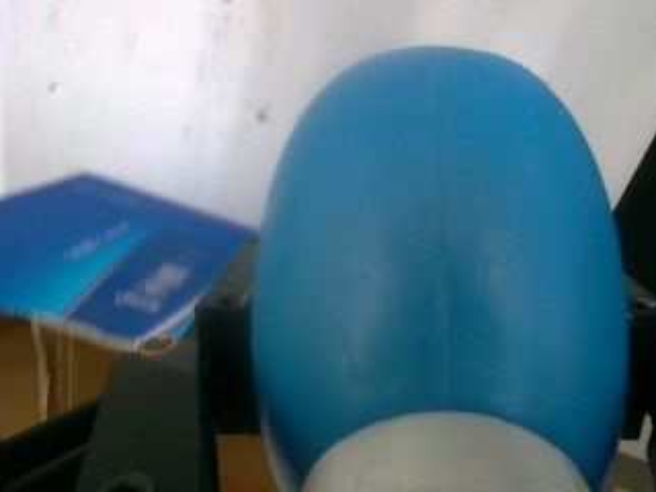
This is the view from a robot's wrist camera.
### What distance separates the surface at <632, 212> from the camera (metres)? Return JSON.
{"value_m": 0.381}

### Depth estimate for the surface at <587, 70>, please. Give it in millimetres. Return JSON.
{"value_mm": 269}

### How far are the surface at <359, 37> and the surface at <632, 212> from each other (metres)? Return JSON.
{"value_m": 0.292}

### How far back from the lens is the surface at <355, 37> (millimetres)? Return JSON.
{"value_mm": 288}

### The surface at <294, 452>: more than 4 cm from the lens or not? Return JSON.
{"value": true}

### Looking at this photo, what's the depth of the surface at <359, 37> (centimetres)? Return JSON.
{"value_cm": 28.7}

